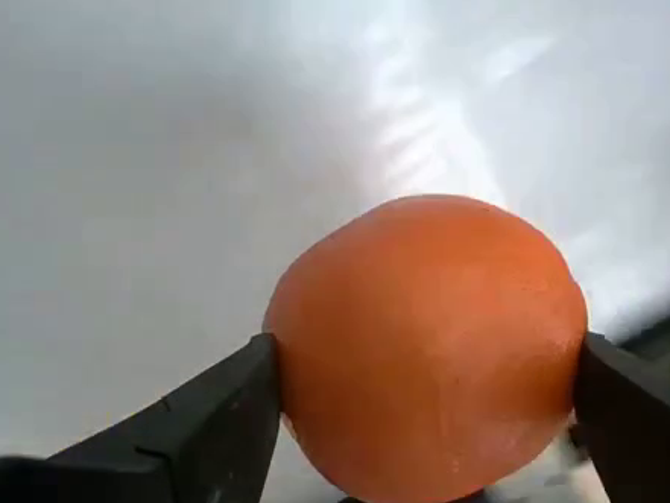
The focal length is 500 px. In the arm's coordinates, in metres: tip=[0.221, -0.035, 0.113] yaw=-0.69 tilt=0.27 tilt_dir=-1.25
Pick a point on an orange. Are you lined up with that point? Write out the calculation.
Orange: at (426, 315)
Where the gripper would land: (425, 358)
Gap right in the image ≈ -0.006 m
Gap up in the image ≈ 0.021 m
Image right, in the arm's axes = (cos(yaw), sin(yaw)) = (cos(-0.69), sin(-0.69)) = (0.771, -0.637)
Image up, in the arm's axes = (-sin(yaw), cos(yaw)) = (0.637, 0.771)
Move = gap right × image right + gap up × image up = -0.006 × (0.771, -0.637) + 0.021 × (0.637, 0.771) = (0.009, 0.020) m
Target = tip + move = (0.221, -0.035) + (0.009, 0.020) = (0.230, -0.015) m
Length of the move = √(0.009² + 0.020²) = 0.022 m
Lined up (within 0.02 m)? 0.022 ≥ 0.02, so no
